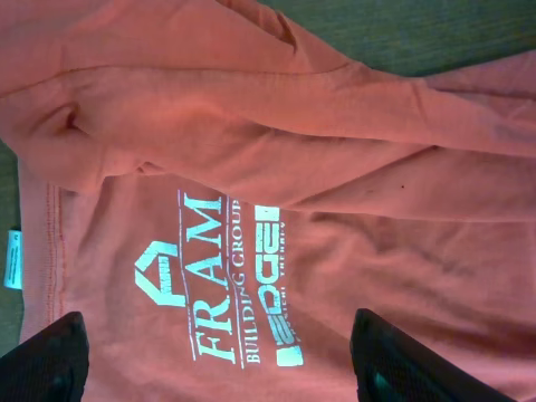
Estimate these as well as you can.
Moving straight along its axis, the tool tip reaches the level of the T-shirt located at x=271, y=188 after 119 mm.
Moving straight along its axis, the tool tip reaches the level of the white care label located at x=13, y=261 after 104 mm.
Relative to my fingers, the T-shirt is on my right.
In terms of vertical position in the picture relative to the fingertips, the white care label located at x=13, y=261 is further up.
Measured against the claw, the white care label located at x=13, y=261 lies left.
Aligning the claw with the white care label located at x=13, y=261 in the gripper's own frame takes 122 mm left and 53 mm down.
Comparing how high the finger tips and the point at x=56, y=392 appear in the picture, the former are higher.
